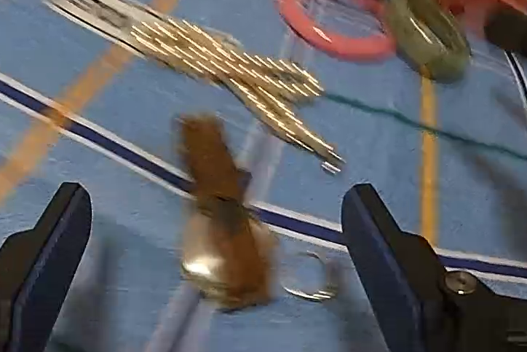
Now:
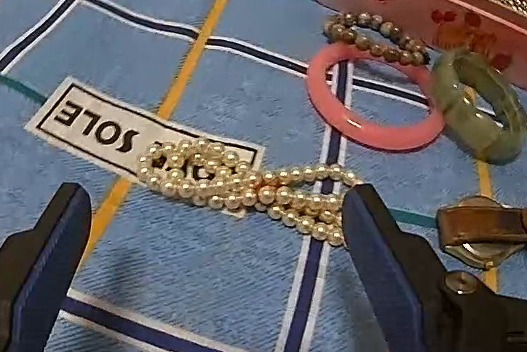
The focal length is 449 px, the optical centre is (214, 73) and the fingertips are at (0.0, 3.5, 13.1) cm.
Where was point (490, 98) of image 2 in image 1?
[440, 33]
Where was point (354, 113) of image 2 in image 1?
[317, 25]
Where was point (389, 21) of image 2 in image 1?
out of view
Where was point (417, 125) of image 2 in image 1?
[369, 39]
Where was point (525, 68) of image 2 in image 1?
[475, 16]
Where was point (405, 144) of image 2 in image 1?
[356, 52]
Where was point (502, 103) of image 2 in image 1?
[450, 37]
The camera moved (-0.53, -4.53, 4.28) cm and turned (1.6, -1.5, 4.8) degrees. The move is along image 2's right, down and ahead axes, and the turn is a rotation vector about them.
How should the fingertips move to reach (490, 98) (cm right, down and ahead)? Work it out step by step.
Same point in image 1: (440, 33)
Lens distortion: too large to triangulate
Estimated depth ≈ 22.6 cm
Right of the camera ≈ 16.1 cm
Down from the camera ≈ 1.4 cm
Offset = (right, down, depth) - fingertips = (16.1, 1.4, 22.6) - (0.0, 3.5, 13.1) = (16.1, -2.1, 9.5) cm
If I closed now, would that point be between the fingertips? no
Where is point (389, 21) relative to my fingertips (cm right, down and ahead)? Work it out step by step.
Same point in image 1: out of view, so can't triangulate
Estimated depth ≈ 26.6 cm
Right of the camera ≈ 11.1 cm
Down from the camera ≈ -3.3 cm
Offset = (right, down, depth) - fingertips = (11.1, -3.3, 26.6) - (0.0, 3.5, 13.1) = (11.1, -6.8, 13.5) cm
If I closed now, would that point be between the fingertips? no
